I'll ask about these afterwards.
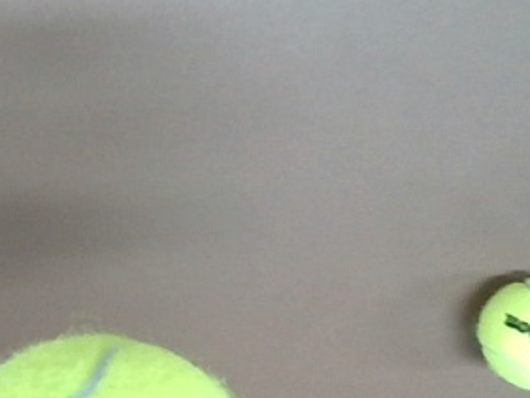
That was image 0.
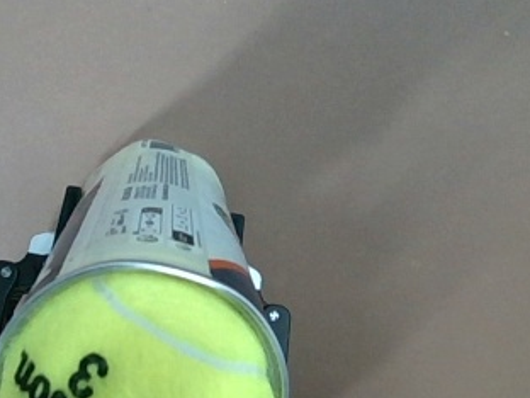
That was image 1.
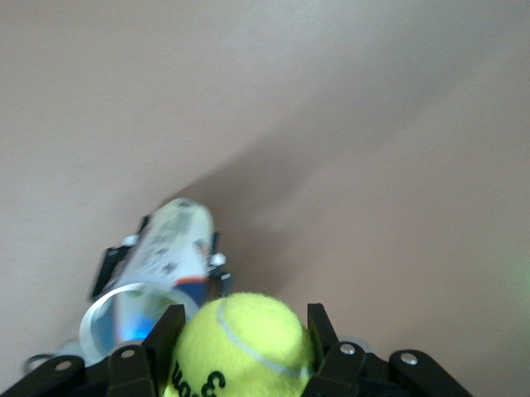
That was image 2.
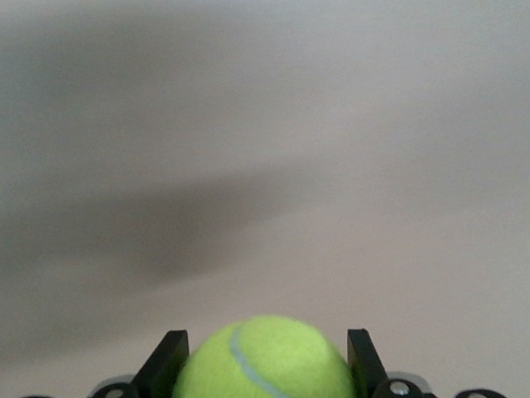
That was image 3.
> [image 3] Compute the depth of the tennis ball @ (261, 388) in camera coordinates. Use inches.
The tennis ball @ (261, 388) sits about 4.6 inches away.
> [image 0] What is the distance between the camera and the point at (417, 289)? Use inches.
Approximately 19.1 inches.
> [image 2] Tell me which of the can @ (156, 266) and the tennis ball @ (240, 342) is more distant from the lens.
That's the can.
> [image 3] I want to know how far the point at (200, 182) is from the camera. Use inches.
About 11.4 inches.
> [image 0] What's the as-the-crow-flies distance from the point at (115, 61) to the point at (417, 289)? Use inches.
Approximately 9.4 inches.
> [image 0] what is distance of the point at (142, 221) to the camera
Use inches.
Close to 17.5 inches.
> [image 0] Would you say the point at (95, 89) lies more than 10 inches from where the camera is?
yes
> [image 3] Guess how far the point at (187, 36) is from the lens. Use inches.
I'd estimate 9.7 inches.
